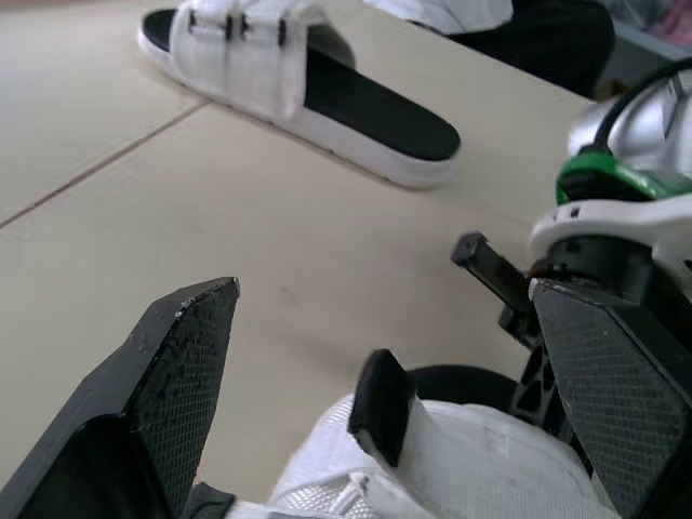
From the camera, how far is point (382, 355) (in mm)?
102

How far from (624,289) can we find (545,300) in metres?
0.068

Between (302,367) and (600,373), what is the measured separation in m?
0.137

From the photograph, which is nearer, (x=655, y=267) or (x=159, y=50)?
(x=655, y=267)

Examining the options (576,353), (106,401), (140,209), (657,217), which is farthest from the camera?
(140,209)

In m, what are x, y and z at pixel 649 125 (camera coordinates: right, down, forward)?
(0.122, -0.055, 0.170)

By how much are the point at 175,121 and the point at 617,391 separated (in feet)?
0.972

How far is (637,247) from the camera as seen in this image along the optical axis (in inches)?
5.99

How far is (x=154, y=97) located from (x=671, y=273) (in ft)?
1.028

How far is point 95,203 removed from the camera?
225 mm

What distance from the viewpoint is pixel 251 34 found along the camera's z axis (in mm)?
277

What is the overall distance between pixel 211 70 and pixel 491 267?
0.242 metres

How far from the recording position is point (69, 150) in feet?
0.799

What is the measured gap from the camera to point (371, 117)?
30.2 cm

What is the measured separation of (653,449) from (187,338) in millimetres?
75

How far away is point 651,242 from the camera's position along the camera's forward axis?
0.148m

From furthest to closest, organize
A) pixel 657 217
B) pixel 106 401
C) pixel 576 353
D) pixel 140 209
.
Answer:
pixel 140 209 → pixel 657 217 → pixel 576 353 → pixel 106 401

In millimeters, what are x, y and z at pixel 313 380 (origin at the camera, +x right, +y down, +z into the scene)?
(-15, 53, 190)

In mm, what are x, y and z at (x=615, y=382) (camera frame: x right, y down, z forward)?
(46, 21, 72)

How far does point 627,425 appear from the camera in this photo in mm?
69

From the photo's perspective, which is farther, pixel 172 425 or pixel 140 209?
pixel 140 209

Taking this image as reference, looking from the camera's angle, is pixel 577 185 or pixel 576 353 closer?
pixel 576 353

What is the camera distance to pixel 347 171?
0.301m
